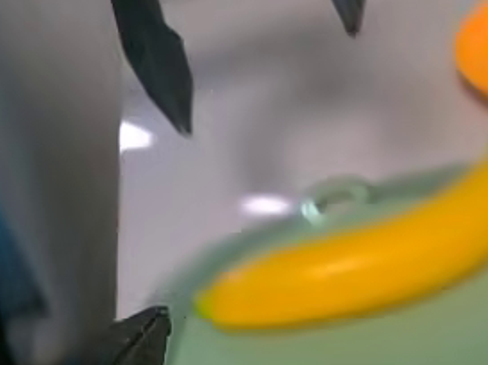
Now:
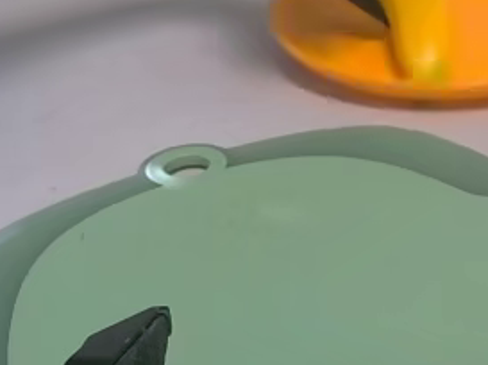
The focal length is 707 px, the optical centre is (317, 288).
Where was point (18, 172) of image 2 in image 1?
[217, 199]
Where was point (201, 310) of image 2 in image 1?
[306, 348]
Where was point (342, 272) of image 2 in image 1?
[425, 324]
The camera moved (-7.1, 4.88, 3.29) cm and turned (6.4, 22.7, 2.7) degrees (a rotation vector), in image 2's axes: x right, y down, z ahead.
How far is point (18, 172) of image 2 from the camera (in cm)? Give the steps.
Same point in image 1: (217, 199)
Lens distortion: small
With the camera's turn undone = (217, 199) rotated by (-6.4, -22.7, -2.7) degrees = (-105, 285)
Shift in x = -105 − 18 = -123 px
Pixels from centre = -105 − 317 = -422 px
Depth = (focal length × move right − pixels from centre × move ahead) / shift = (707 × (-7.1) − (-422) × 3.29) / (-123) = (-5019.7 − (-1388.38)) / (-123) = -3631.32 / (-123) = 29.5 cm
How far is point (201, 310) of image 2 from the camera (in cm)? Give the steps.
Same point in image 1: (306, 348)
Lens distortion: small
With the camera's turn undone = (306, 348) rotated by (-6.4, -22.7, -2.7) degrees = (11, 447)
Shift in x = 11 − 201 = -190 px
Pixels from centre = 11 − 317 = -306 px
Depth = (focal length × move right − pixels from centre × move ahead) / shift = (707 × (-7.1) − (-306) × 3.29) / (-190) = (-5019.7 − (-1006.74)) / (-190) = -4012.96 / (-190) = 21.1 cm
